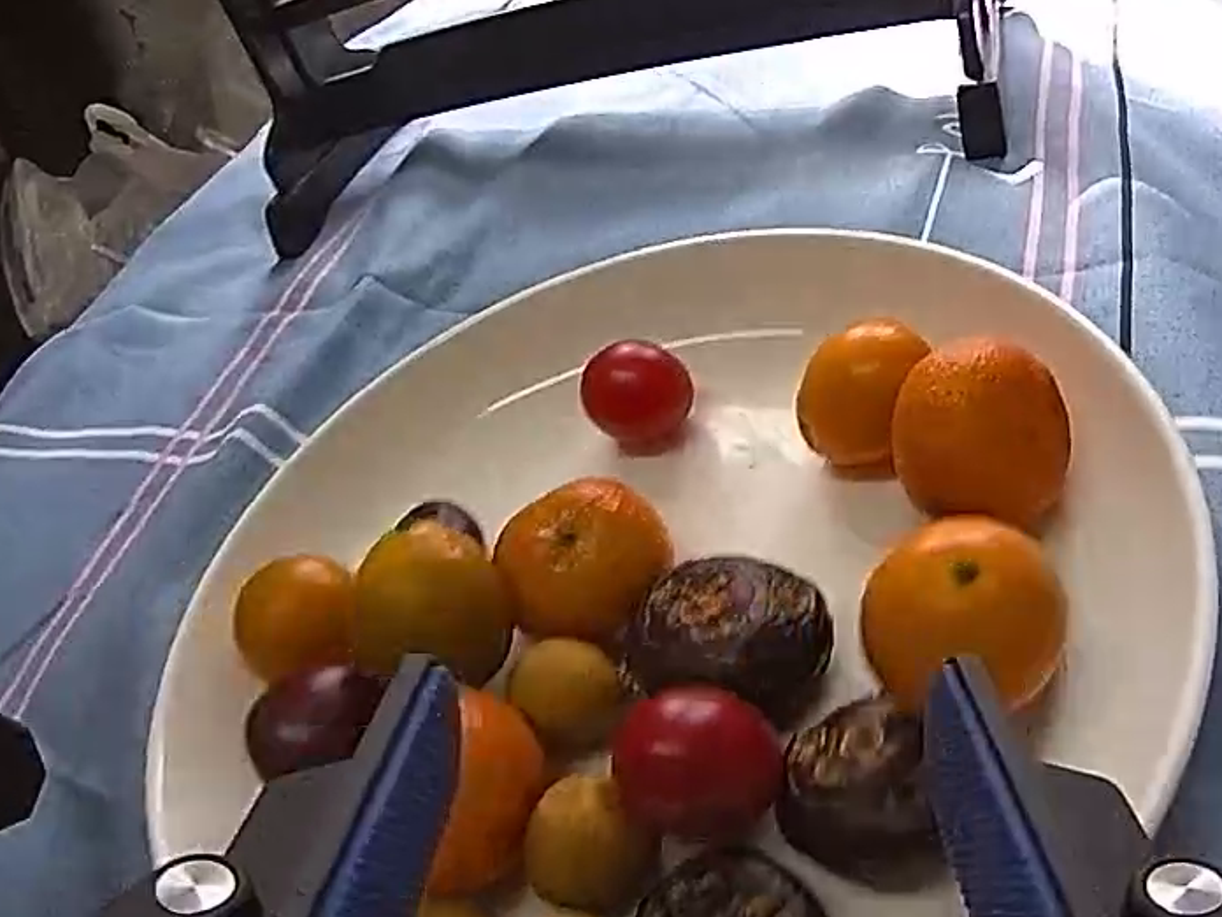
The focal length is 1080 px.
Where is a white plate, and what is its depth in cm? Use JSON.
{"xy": [1145, 615], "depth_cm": 19.8}
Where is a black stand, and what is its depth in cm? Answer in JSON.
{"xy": [618, 0], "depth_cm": 47.0}
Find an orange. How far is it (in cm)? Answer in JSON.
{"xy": [961, 605], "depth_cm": 19.1}
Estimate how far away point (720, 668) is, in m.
0.214
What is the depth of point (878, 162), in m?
0.417
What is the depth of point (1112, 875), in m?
0.080
